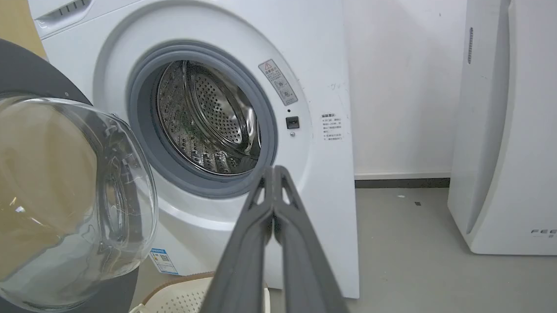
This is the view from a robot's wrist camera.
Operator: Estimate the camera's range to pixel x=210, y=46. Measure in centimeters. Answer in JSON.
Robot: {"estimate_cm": 41.1}
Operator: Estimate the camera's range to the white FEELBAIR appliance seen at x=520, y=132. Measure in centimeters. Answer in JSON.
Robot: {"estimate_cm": 46.9}
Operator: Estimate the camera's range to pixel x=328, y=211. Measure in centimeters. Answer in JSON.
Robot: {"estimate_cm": 48.1}
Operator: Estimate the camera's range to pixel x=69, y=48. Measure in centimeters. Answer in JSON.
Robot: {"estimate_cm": 46.5}
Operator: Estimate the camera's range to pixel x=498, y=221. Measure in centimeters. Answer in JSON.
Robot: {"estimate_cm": 58.0}
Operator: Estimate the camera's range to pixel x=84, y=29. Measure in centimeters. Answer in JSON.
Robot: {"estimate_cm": 44.0}
